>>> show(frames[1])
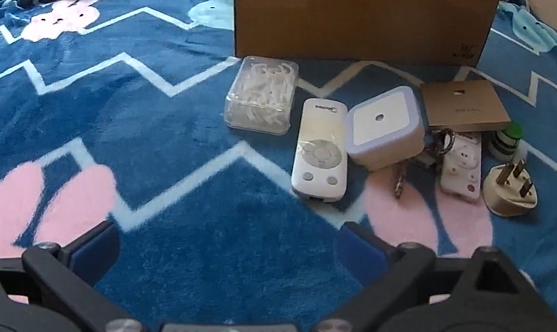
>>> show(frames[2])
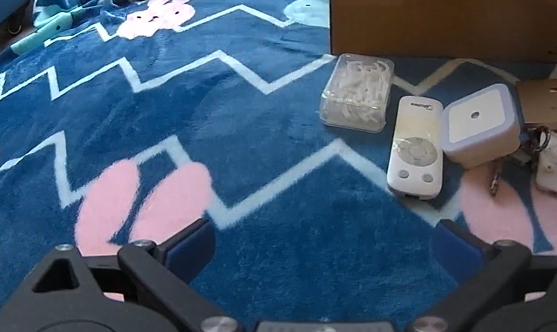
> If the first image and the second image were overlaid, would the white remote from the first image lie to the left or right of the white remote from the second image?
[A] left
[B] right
[A]
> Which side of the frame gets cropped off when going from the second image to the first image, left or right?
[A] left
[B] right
[A]
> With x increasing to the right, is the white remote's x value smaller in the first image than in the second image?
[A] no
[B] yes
[B]
